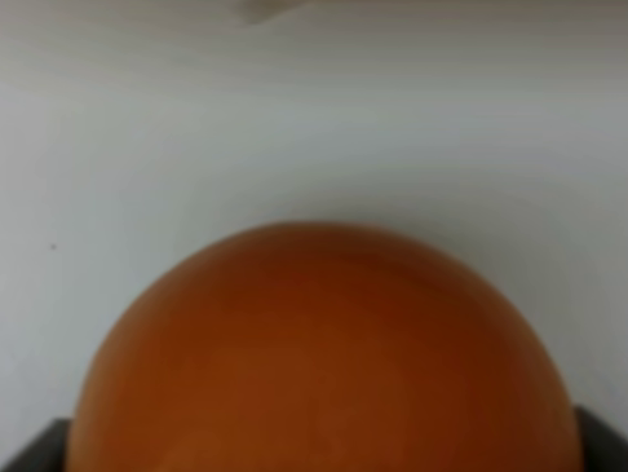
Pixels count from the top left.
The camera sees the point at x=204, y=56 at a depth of 15.2 cm.
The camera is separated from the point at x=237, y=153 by 14.8 cm.
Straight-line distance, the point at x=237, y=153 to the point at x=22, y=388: 5.7 cm.
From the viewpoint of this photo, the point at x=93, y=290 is 14.1 cm away.
